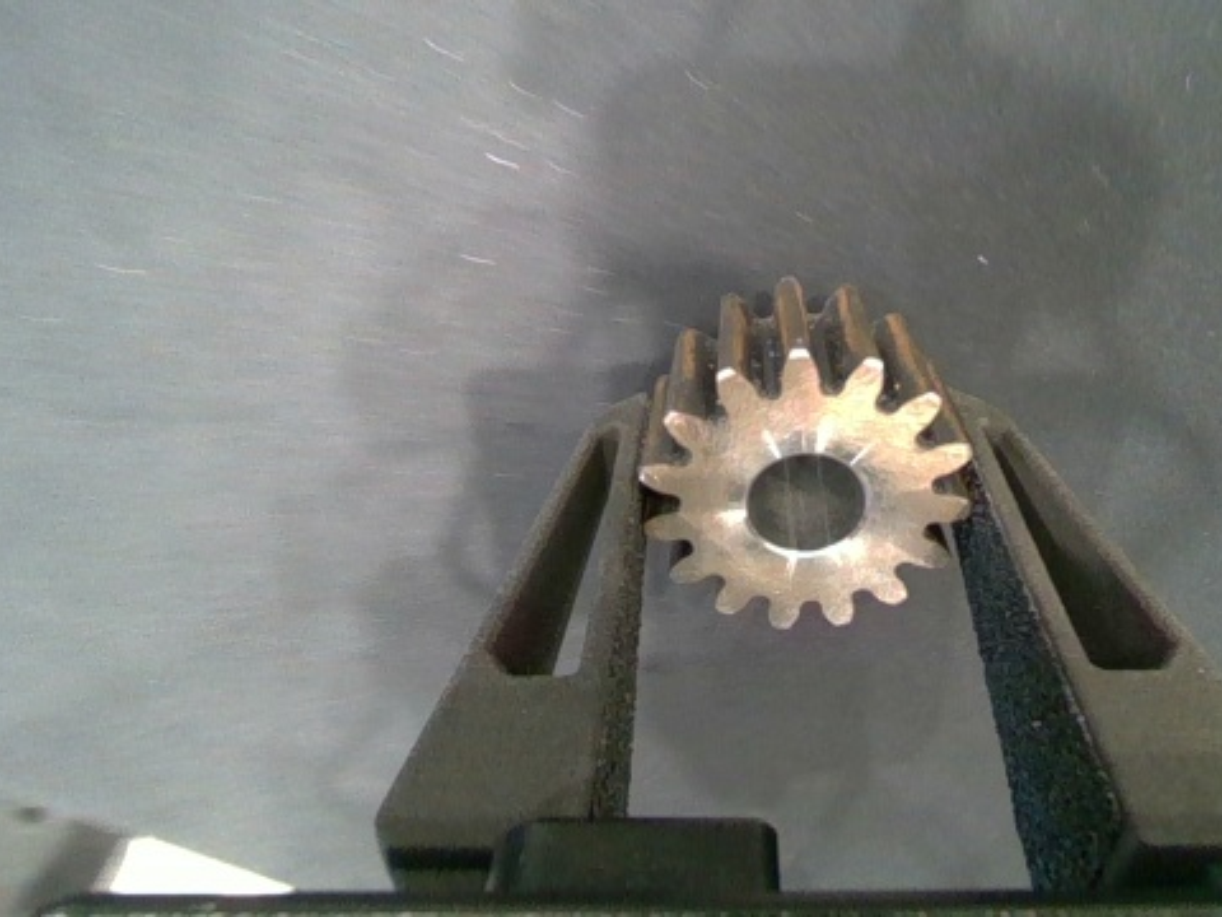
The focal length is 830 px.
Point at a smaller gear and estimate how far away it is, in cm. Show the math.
Position in the image: (800, 497)
Edges: (776, 624), (843, 292)
Size in pixels = sqrt((843 - 776)^2 + (624 - 292)^2) = 339 px
Real size: about 4.7 cm
Distance from the camera = focal length * real size / size in pixels = 830 * 4.7 / 339 = 11.5 cm
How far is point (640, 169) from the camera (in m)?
0.12
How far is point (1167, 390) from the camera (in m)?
0.13
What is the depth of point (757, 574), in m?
0.11
